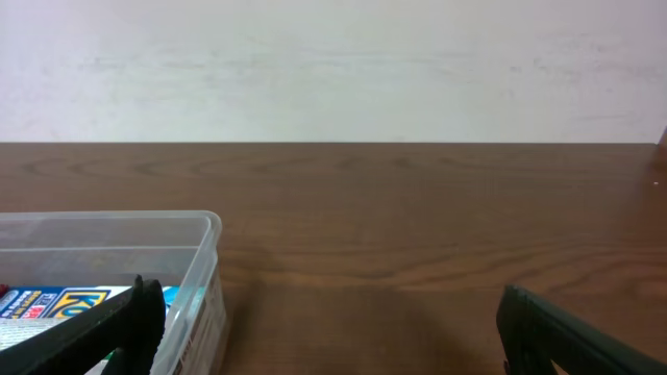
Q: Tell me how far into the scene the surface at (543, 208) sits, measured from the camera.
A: 43.0 centimetres
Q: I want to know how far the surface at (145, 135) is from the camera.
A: 62.8 centimetres
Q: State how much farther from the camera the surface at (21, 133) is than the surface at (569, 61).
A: 11.0 centimetres
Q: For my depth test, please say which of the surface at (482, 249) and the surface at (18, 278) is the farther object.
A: The surface at (482, 249)
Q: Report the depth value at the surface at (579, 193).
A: 46.0 centimetres
